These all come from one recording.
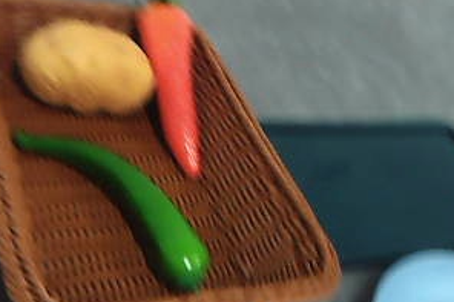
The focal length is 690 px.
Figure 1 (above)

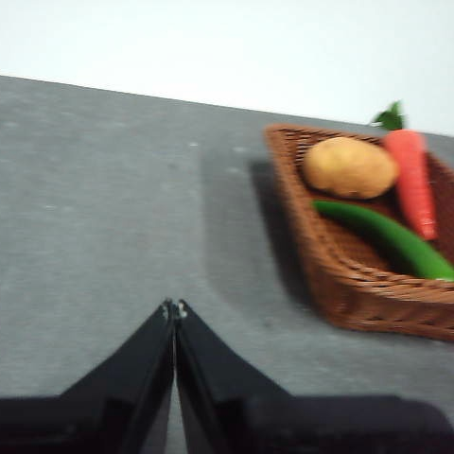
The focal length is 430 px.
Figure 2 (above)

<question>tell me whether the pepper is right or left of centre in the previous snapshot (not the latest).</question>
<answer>left</answer>
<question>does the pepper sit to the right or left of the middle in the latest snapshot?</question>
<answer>right</answer>
